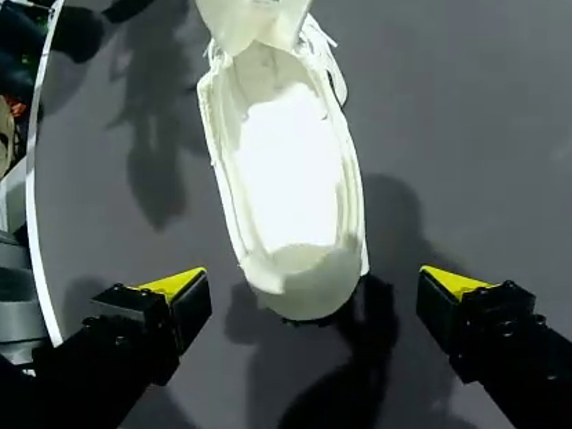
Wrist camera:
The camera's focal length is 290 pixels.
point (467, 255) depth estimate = 210 millimeters
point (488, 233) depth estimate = 208 millimeters
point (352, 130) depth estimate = 240 millimeters
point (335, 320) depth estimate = 222 millimeters
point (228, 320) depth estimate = 236 millimeters
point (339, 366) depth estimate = 216 millimeters
